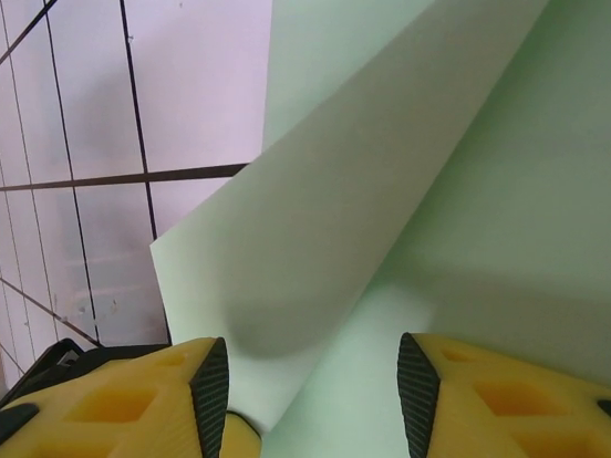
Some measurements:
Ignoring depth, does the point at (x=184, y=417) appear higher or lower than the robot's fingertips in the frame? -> Lower.
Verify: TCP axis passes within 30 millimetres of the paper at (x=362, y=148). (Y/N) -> N.
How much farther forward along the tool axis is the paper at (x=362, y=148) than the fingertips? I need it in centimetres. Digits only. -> 1.7
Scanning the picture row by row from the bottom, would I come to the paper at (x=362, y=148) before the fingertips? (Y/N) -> N.
